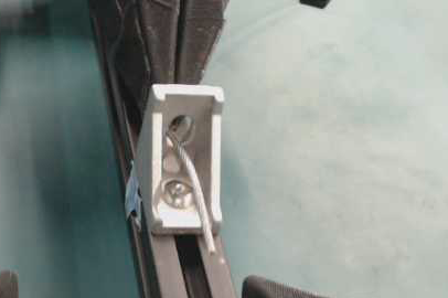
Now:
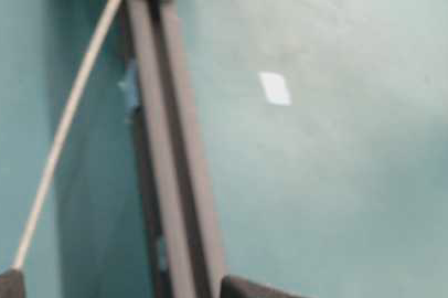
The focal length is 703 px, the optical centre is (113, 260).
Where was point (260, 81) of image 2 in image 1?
out of view
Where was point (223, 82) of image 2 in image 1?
out of view
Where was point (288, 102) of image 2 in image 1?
out of view
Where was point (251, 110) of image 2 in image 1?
out of view
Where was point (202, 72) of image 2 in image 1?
out of view
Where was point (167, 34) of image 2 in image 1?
[207, 290]
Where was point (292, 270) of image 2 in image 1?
out of view
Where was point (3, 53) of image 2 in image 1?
out of view
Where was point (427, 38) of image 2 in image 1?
out of view
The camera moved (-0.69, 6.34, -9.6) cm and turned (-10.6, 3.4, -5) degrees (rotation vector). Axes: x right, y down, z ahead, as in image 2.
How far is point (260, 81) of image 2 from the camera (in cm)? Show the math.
In image 1: out of view, so can't triangulate
Estimated depth ≈ 32.5 cm
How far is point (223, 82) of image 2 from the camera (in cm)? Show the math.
In image 1: out of view, so can't triangulate
Estimated depth ≈ 31.8 cm
